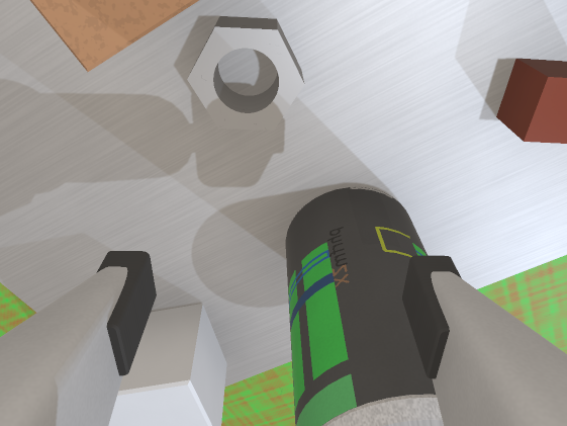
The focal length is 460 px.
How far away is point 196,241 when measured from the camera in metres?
0.238

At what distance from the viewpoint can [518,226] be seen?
0.785 feet

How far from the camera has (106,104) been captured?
0.197 metres

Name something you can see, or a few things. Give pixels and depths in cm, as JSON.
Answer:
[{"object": "nut", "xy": [234, 103], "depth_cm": 18.5}, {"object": "block", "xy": [553, 100], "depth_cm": 17.4}, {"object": "can", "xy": [357, 330], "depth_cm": 14.6}]

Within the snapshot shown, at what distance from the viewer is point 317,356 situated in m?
0.149

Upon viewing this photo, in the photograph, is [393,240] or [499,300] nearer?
[393,240]

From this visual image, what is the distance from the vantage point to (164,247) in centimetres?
24.0

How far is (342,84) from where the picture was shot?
0.639 feet

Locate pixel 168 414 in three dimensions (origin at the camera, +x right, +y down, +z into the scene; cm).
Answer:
(-5.8, 10.1, 23.1)

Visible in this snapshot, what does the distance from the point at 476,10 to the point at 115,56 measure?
146 mm

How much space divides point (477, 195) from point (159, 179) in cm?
15.7

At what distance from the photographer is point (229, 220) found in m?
0.232

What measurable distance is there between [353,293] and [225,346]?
0.487 ft

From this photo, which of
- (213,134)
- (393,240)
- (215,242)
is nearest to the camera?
(393,240)

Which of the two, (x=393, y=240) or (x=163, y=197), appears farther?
(x=163, y=197)

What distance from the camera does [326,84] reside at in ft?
0.639

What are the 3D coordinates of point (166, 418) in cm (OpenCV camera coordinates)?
(-6.0, 10.4, 23.2)

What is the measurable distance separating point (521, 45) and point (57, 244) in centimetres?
23.7
